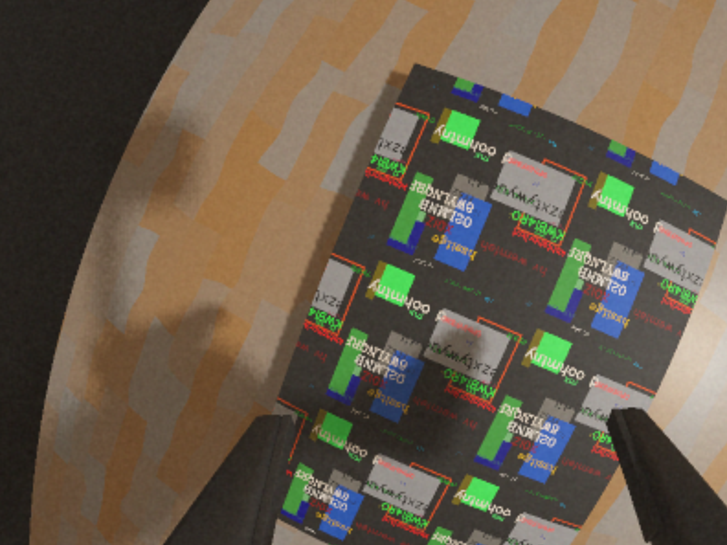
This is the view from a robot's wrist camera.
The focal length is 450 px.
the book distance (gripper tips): 73 mm
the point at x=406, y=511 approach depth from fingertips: 27 mm
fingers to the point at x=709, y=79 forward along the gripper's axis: 134 mm
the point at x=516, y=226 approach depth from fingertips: 88 mm
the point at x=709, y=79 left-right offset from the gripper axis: 139 mm to the right
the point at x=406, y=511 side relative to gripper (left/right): left
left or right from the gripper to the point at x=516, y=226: right
